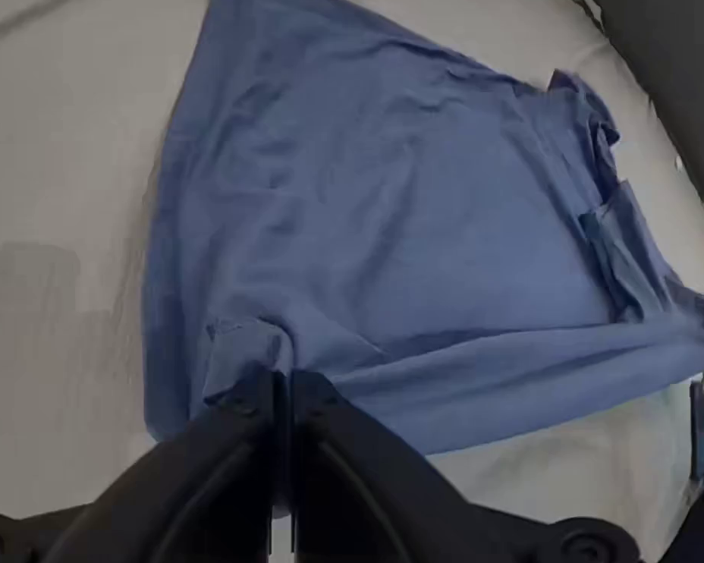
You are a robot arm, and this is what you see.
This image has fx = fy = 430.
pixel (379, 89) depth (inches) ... 14
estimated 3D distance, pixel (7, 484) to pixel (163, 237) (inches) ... 6
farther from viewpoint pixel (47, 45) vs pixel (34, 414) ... pixel (47, 45)
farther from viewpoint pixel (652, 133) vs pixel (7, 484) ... pixel (652, 133)
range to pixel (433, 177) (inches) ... 14
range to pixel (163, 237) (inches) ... 9
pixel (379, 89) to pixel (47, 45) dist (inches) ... 11
